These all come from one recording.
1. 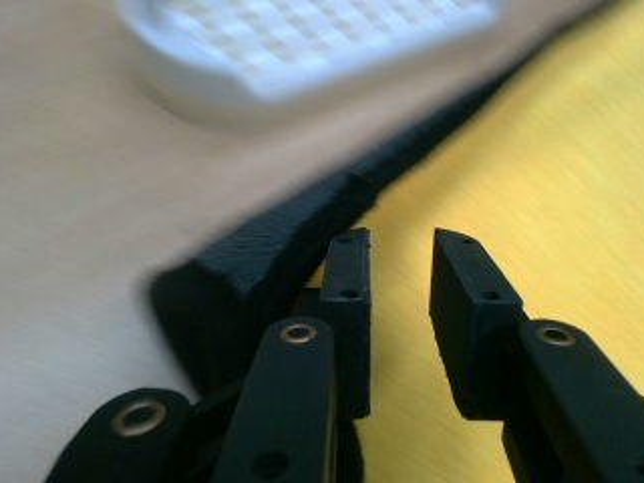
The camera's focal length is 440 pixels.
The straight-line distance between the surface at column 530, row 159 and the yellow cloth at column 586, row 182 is 2.5 cm.
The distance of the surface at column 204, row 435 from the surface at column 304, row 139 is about 11.6 cm.
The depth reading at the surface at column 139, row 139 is 15.1 cm.
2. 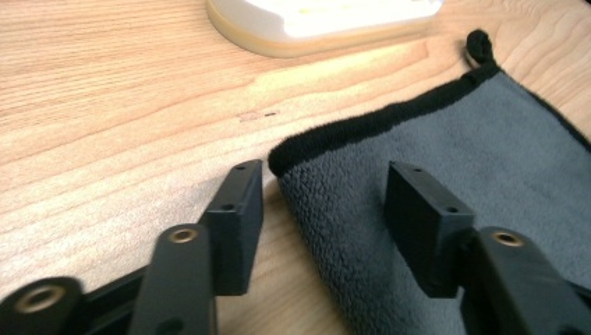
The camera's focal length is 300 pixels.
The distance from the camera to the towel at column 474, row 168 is 14.5 cm.
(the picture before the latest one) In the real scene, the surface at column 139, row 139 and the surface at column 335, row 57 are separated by 7.7 cm, point to point.
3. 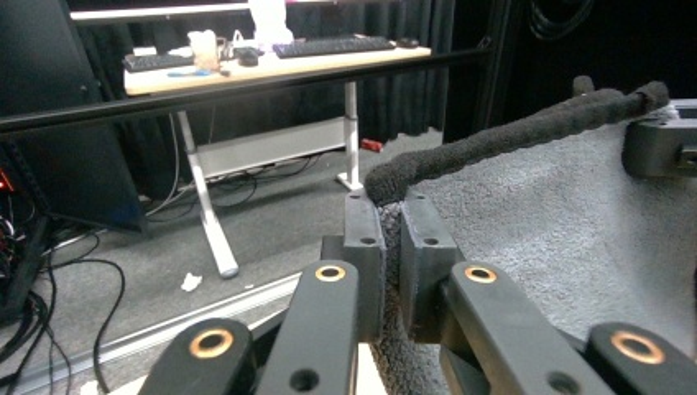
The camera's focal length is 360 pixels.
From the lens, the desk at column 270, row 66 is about 111.7 cm away.
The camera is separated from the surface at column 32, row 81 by 114.1 cm.
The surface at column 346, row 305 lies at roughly 6.2 cm from the camera.
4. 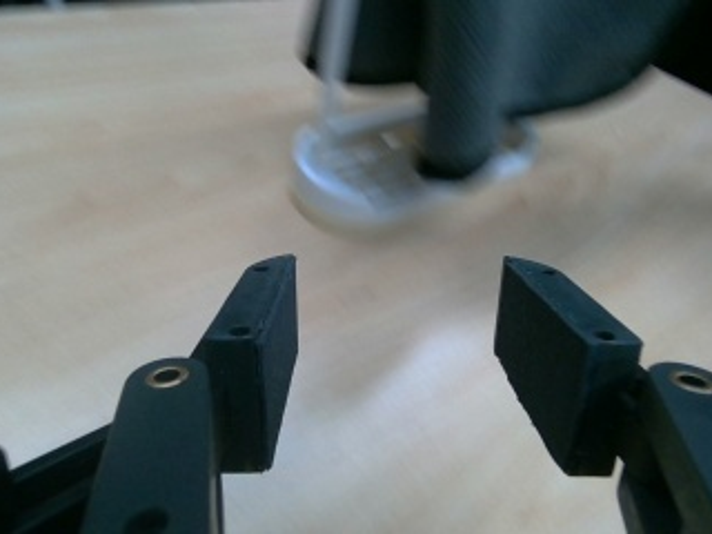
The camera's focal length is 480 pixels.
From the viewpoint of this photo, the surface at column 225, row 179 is 26.6 cm away.
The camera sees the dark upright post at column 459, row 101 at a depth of 17.7 cm.
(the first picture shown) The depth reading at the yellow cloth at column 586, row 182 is 16.7 cm.
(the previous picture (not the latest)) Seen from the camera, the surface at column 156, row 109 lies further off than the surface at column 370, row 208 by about 70.2 cm.
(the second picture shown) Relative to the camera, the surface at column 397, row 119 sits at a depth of 14.7 cm.
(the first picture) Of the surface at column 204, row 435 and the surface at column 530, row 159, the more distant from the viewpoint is the surface at column 530, row 159.
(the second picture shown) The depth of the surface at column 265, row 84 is 14.5 cm.
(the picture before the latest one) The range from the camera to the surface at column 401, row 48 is 133.9 cm.
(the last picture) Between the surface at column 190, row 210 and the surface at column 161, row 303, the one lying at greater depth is the surface at column 190, row 210.
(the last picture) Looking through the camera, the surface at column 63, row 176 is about 24.6 cm away.
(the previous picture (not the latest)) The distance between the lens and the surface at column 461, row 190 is 12.4 cm.
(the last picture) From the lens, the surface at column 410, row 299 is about 22.8 cm away.
